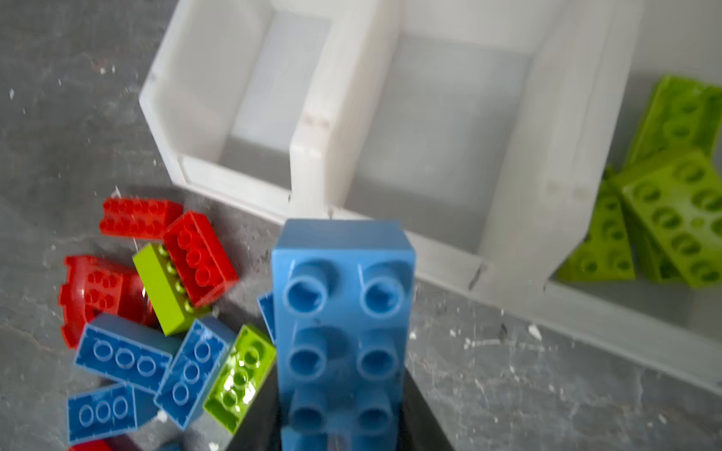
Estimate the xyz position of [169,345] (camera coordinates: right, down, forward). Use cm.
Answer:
(-14.6, 8.6, 21.2)

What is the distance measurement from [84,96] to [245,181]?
0.251m

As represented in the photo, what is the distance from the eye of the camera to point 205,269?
0.701ft

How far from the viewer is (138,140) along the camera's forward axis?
0.261 m

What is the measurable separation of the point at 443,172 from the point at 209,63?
0.616ft

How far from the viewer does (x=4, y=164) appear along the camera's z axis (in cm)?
28.4

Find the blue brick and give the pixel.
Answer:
(342, 312)

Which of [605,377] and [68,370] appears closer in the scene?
[605,377]

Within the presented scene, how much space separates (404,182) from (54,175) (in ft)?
1.160

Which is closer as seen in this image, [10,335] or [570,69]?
[570,69]

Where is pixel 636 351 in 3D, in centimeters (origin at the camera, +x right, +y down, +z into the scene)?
(13.9, 5.9, 16.0)

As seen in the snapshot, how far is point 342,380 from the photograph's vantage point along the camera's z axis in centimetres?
7.3

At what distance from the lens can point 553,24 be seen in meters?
0.183

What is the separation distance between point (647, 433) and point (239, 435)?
23.9cm

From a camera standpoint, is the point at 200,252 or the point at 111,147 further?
the point at 111,147

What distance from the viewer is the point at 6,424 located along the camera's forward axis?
24.6cm

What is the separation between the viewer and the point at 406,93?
0.730 feet

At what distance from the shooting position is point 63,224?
262 mm
